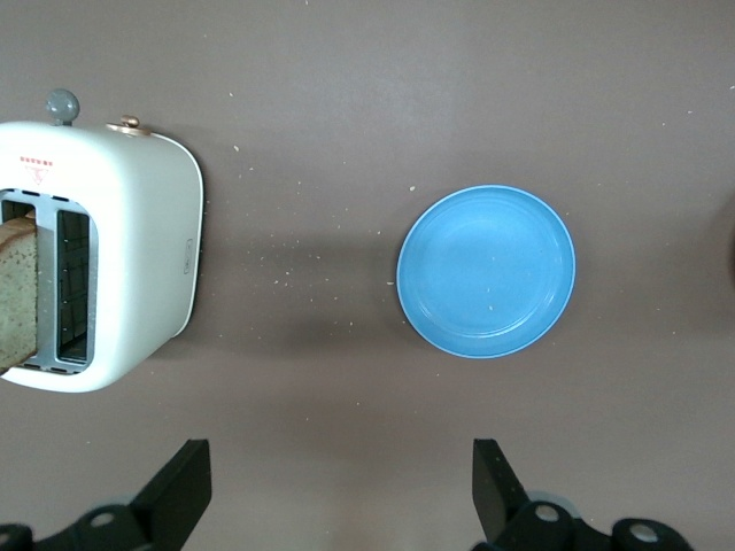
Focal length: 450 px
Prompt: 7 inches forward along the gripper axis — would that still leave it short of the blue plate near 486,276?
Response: yes

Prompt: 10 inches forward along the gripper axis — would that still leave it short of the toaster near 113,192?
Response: no

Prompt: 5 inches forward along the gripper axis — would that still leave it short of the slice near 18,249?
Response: yes

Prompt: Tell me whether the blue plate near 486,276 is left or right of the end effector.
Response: right

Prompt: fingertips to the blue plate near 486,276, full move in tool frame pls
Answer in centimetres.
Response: right 14.2 centimetres, then up 3.6 centimetres, then forward 35.3 centimetres

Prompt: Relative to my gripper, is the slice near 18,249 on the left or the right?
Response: left

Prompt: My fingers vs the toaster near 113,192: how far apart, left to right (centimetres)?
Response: left 18.6 centimetres

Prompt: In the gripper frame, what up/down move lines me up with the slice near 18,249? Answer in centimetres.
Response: up 7.0 centimetres

